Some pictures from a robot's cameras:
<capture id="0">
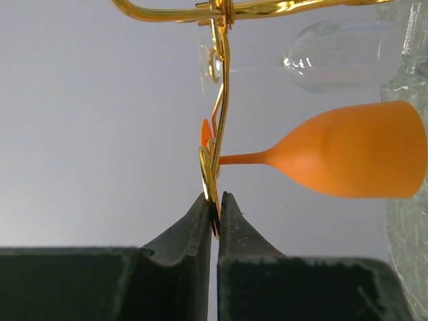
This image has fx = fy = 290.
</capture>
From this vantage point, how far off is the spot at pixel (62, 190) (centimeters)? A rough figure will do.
66 centimeters.

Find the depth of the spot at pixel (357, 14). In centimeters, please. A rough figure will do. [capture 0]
59 centimeters.

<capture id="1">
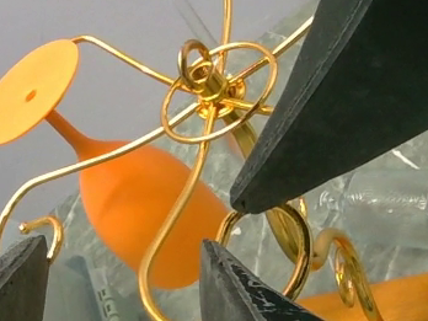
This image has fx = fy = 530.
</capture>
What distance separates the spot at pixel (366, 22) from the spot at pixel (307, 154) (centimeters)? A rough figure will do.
4 centimeters.

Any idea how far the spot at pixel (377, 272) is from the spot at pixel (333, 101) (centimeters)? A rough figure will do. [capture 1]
41 centimeters.

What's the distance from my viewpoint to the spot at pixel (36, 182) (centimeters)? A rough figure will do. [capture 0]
66 centimeters.

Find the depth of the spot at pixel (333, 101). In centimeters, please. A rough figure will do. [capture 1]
13 centimeters.

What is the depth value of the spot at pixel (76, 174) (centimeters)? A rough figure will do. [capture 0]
66 centimeters.

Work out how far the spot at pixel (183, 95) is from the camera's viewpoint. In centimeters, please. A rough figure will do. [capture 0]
63 centimeters.

